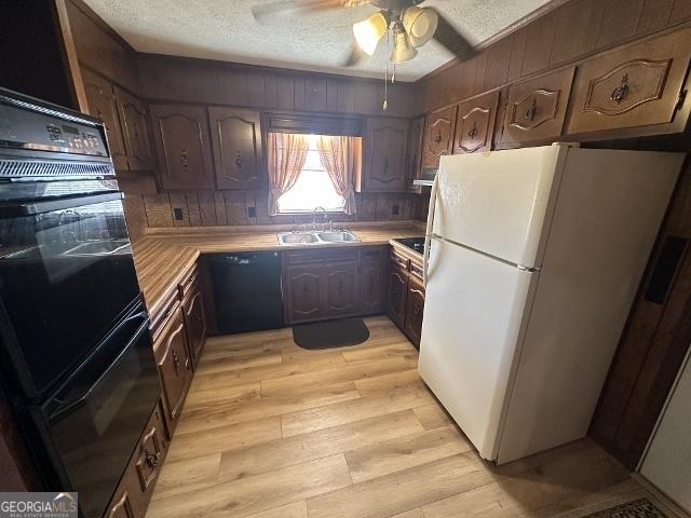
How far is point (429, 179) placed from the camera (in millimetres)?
2639

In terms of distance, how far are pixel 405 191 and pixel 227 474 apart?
273 cm

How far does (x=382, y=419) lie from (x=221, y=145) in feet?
8.33

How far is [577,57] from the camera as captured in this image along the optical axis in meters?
1.38

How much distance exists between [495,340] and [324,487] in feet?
3.72

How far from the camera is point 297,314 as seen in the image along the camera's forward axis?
2801 mm

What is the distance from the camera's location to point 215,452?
5.22ft

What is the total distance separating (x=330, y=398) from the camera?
6.48 feet

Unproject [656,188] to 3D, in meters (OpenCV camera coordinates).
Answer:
(1.39, -0.32, 1.25)

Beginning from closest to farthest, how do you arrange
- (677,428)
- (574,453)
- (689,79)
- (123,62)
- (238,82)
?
(689,79) → (677,428) → (574,453) → (123,62) → (238,82)

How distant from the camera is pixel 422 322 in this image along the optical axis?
7.09ft

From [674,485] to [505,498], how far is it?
31.5 inches

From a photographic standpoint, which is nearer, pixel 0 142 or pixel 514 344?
pixel 0 142

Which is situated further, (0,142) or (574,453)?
(574,453)

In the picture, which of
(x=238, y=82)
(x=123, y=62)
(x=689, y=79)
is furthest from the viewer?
(x=238, y=82)

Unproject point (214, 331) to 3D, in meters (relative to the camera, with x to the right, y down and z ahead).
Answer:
(-1.24, 0.69, 2.63)

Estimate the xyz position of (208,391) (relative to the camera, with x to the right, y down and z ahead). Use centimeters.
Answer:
(-99, 96, 203)

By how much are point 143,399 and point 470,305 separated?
1619mm

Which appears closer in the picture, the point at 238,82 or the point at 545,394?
the point at 545,394

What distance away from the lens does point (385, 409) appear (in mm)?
1893

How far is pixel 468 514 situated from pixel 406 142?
9.48 feet

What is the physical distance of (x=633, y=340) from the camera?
149 centimetres

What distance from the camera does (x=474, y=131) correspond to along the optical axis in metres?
2.04
